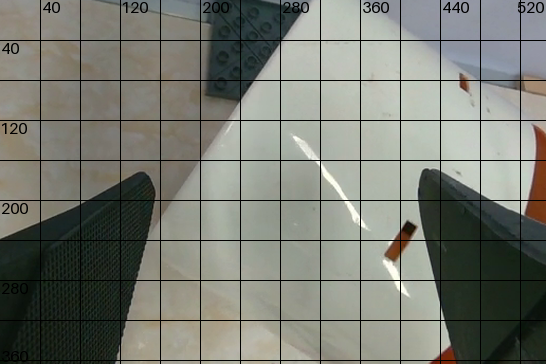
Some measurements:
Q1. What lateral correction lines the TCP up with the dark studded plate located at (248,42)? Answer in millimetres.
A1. 43 mm left, roughly.

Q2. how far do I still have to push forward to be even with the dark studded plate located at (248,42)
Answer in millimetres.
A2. Roughly 320 mm ahead of the tips.

